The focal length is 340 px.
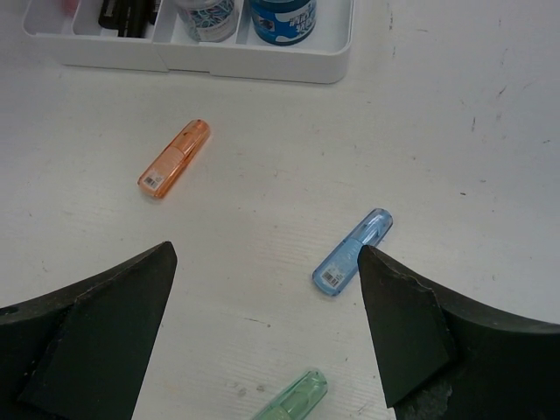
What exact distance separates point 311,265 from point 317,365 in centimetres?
7.9

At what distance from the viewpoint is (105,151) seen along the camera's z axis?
0.332 m

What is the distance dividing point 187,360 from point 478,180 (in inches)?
11.46

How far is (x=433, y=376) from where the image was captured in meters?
0.079

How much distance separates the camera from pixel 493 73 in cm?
32.3

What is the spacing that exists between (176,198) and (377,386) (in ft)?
0.761

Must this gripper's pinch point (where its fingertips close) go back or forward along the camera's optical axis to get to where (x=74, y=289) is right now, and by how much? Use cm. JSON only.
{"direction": "back", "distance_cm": 5.5}

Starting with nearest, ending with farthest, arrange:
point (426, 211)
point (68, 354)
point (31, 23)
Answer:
point (68, 354) → point (426, 211) → point (31, 23)

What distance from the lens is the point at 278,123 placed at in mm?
326

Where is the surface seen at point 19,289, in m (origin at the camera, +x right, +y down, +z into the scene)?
(-0.234, 0.066, 0.304)

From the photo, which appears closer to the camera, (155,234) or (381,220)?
(381,220)

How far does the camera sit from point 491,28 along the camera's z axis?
0.334 meters

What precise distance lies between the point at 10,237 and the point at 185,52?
0.238 meters

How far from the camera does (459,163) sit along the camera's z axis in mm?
303

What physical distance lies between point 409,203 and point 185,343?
224 millimetres

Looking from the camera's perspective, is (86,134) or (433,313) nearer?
(433,313)

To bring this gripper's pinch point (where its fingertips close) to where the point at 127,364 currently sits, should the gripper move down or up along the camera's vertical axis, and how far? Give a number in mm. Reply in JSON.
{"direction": "down", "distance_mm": 30}

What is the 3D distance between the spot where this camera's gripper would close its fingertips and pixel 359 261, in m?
0.043

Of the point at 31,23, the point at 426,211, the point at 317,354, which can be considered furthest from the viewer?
the point at 31,23

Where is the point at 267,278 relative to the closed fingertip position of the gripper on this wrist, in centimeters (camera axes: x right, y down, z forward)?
(-0.5, 3.7, 14.1)

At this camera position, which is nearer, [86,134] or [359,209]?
[359,209]

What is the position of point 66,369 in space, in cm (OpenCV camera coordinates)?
(-4.8, 3.5, 7.6)

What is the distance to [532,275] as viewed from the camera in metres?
0.275

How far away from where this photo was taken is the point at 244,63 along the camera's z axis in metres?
0.319

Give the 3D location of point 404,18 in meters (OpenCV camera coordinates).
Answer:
(0.126, -0.200, 0.345)

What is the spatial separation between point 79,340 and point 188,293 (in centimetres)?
21.7

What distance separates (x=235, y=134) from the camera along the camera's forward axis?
0.326 metres
